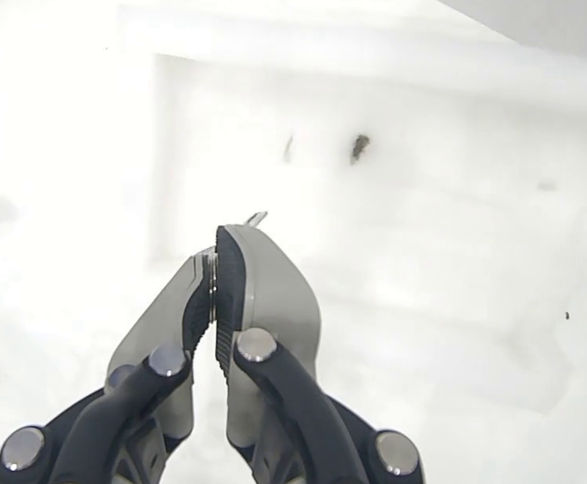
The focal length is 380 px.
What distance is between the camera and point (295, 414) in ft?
0.239

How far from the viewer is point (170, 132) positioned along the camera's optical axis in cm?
22.1

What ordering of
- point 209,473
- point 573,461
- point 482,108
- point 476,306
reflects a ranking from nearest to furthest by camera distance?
point 482,108, point 476,306, point 573,461, point 209,473

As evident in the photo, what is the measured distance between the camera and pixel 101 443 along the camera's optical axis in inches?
2.39

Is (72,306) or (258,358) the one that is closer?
(258,358)

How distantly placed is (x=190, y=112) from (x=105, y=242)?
0.118m

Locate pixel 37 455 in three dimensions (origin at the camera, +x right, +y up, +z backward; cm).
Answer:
(-4.7, -4.0, -6.1)

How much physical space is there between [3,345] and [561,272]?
0.432m

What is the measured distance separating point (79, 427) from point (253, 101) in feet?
0.590

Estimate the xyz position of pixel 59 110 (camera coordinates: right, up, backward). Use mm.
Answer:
(-153, 87, -225)

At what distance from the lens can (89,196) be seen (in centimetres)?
24.5

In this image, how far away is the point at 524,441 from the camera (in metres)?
0.277

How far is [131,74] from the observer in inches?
8.43

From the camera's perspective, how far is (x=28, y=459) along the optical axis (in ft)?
0.195

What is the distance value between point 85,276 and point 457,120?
0.265 metres

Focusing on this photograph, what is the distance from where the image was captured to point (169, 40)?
164mm

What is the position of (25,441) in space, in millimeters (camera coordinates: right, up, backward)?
(-51, -39, -62)

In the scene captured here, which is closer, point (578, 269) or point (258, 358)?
point (258, 358)

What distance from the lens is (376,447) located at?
0.243 ft

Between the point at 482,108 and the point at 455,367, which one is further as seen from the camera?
the point at 455,367

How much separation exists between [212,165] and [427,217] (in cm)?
12.3

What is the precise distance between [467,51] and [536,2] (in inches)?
27.92

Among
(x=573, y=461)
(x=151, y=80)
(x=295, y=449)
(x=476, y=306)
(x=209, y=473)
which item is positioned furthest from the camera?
(x=209, y=473)
